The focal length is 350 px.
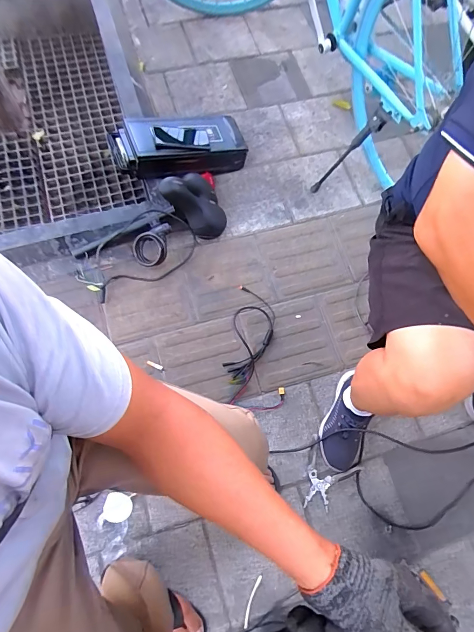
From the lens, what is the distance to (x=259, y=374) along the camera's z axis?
96.9 centimetres

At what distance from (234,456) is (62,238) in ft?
3.014

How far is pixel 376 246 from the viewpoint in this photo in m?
0.657

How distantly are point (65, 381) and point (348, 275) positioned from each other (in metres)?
0.964

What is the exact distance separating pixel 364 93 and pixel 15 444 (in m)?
1.336

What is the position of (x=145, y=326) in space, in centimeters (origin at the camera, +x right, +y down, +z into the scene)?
(-25.8, 3.5, 102.0)

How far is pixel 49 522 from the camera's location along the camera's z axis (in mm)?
363

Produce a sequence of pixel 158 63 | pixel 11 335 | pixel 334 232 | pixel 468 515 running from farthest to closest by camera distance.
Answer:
pixel 158 63, pixel 334 232, pixel 468 515, pixel 11 335

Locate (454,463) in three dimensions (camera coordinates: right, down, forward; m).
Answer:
(0.582, 0.395, 0.884)

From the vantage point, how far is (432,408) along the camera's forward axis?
49.8 centimetres

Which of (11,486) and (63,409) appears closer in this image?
(11,486)

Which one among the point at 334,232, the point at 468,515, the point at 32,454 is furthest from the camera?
the point at 334,232

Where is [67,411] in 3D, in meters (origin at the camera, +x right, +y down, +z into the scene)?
(-0.136, 0.078, 0.287)

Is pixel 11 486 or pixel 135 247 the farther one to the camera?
pixel 135 247

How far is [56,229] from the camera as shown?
105.5cm

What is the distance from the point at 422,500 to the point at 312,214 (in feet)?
2.930

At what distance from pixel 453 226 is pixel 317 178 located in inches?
37.39

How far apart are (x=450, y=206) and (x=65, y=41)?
1614 millimetres

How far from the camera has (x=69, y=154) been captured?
127.4 cm

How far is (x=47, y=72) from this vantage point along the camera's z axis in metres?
1.379

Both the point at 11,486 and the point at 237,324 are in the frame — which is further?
the point at 237,324

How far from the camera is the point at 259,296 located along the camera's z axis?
41.99 inches

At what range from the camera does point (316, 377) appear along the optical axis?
0.981 meters
